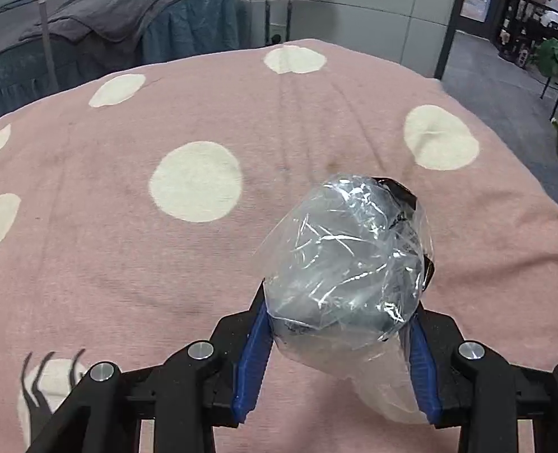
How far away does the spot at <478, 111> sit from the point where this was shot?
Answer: 195 cm.
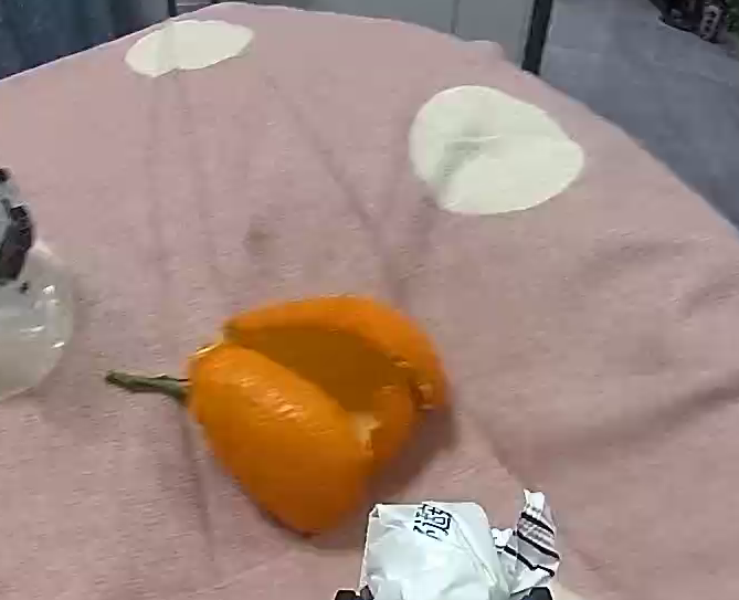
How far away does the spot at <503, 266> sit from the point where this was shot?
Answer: 22 cm.
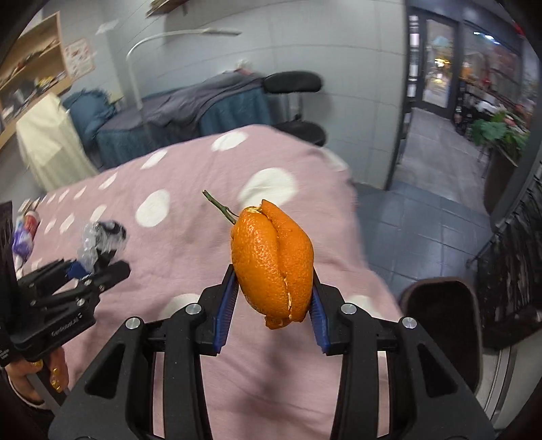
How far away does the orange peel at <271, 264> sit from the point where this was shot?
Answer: 9 cm.
